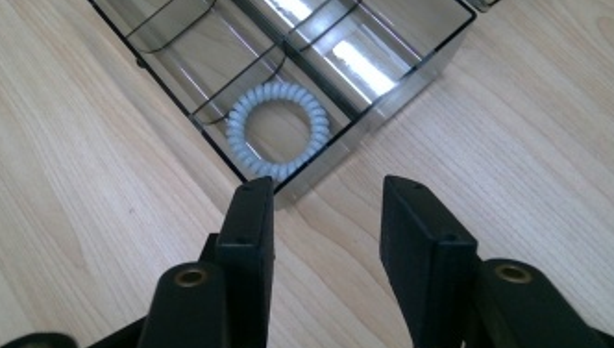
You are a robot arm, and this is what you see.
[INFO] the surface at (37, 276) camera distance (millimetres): 208
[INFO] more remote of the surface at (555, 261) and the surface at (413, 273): surface at (555, 261)
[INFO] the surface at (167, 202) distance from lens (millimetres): 212
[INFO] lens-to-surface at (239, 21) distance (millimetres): 233
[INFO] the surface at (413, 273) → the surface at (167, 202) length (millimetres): 163
